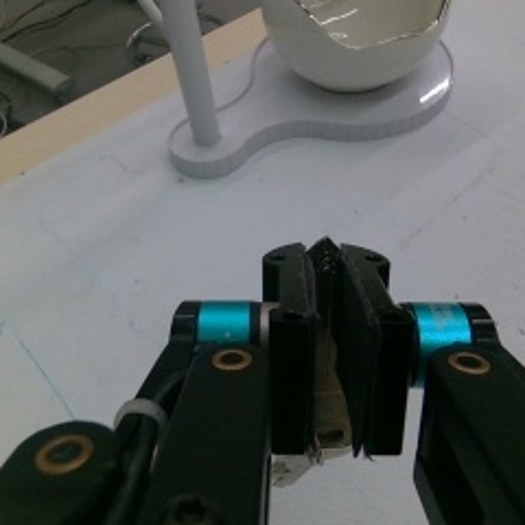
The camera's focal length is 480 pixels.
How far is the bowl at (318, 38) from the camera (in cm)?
33.6
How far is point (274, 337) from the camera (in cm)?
8.1
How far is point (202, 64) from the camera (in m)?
0.296
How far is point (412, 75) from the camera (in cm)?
37.8
